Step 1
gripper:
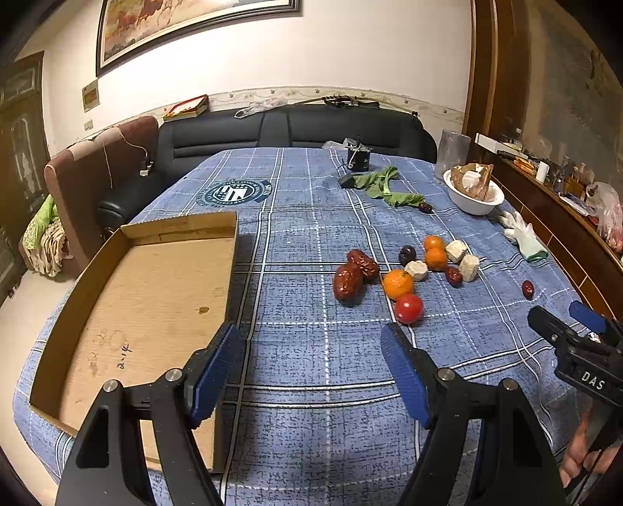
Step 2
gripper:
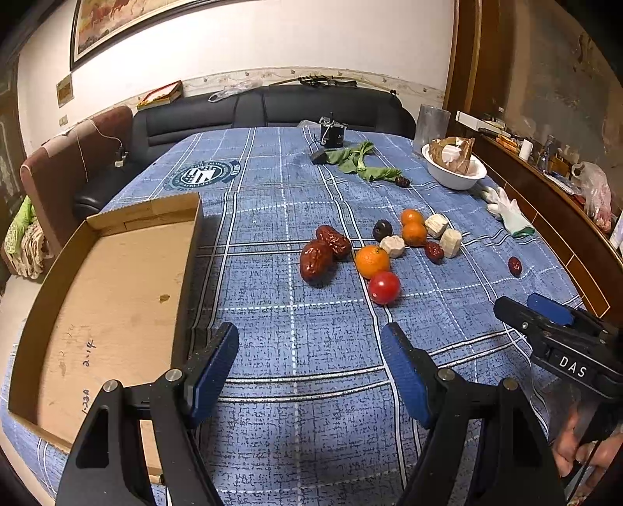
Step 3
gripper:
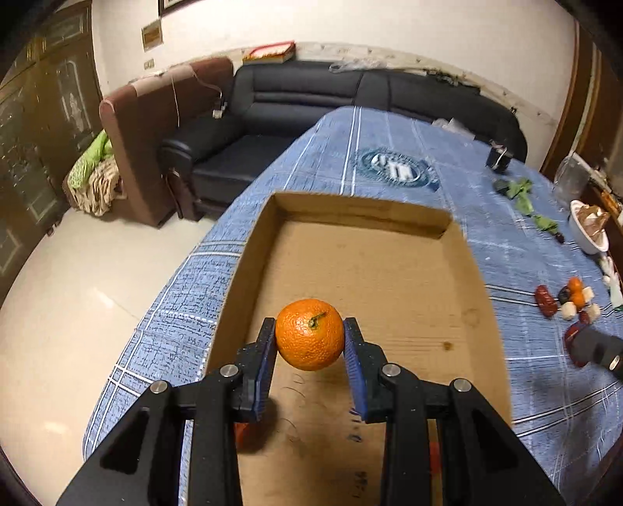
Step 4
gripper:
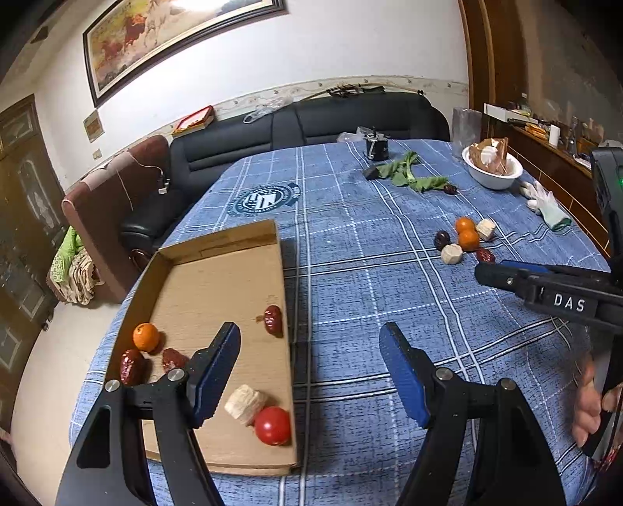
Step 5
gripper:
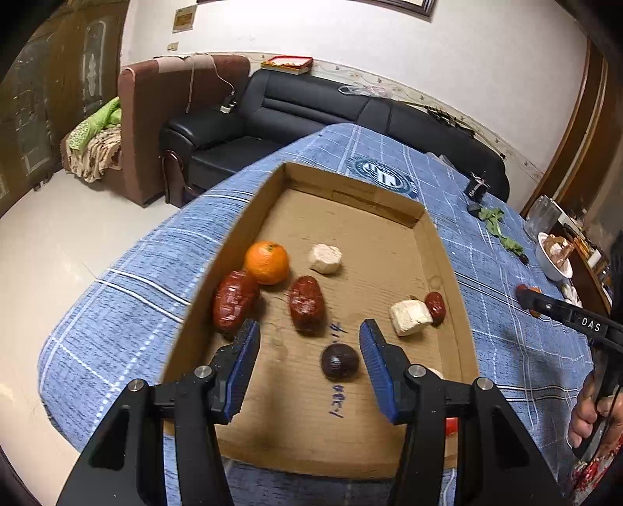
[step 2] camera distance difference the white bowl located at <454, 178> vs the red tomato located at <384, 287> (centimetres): 17.9
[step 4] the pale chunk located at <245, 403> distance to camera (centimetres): 15.9
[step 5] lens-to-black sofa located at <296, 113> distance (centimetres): 125.3
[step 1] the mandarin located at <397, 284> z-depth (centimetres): 23.7
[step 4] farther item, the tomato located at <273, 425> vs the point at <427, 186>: point at <427, 186>
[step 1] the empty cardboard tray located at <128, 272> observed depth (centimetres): 25.8
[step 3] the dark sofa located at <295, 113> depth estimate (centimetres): 115.0
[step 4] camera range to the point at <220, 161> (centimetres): 136.2
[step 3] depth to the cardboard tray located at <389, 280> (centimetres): 21.5
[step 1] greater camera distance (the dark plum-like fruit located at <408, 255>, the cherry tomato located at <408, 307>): dark plum-like fruit
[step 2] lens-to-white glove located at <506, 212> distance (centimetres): 33.0
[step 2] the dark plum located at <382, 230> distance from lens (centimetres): 26.9
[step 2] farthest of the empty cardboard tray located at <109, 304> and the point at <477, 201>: point at <477, 201>
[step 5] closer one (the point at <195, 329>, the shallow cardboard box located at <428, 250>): point at <195, 329>
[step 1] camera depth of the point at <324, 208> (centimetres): 40.0
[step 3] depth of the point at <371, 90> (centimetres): 100.1
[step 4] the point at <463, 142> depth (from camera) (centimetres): 47.2
